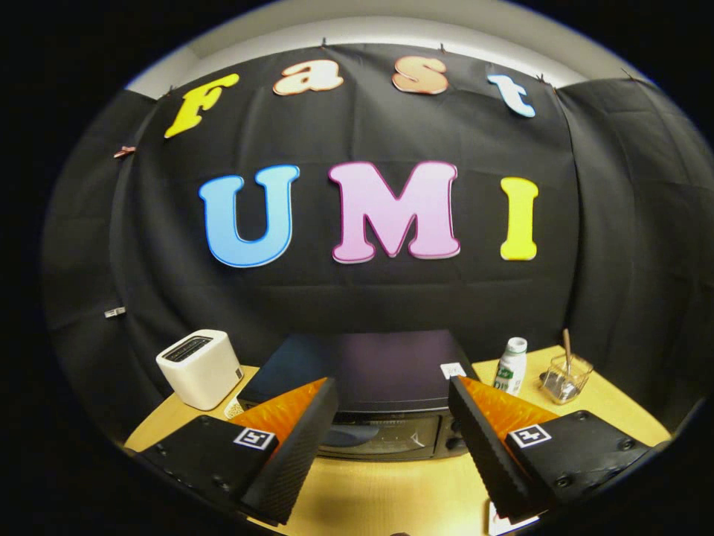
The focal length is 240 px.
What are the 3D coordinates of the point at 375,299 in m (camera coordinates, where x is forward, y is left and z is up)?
(0.677, -0.052, -0.101)

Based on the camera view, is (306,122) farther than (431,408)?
Yes

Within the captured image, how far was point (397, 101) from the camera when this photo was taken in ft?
2.035

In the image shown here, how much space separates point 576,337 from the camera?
2.146 feet

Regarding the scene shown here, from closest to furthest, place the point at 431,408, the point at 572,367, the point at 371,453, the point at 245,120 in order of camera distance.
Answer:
1. the point at 431,408
2. the point at 371,453
3. the point at 572,367
4. the point at 245,120

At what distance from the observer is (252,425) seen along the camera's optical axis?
0.079 meters

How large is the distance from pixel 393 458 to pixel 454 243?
24.82 inches

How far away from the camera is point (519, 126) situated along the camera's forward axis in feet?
2.060

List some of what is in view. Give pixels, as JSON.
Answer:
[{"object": "wooden table", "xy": [390, 499]}]

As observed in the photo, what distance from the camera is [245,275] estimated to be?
0.667 m

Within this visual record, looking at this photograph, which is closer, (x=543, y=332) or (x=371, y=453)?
(x=371, y=453)

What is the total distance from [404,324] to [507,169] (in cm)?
68.3

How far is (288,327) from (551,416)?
2.300ft

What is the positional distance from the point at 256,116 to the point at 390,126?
44.9 cm

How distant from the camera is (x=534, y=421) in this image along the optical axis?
0.199 feet

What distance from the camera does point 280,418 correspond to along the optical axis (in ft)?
0.292

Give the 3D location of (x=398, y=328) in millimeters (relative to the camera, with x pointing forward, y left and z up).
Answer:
(687, -118, -204)

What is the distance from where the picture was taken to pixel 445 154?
64.1 centimetres
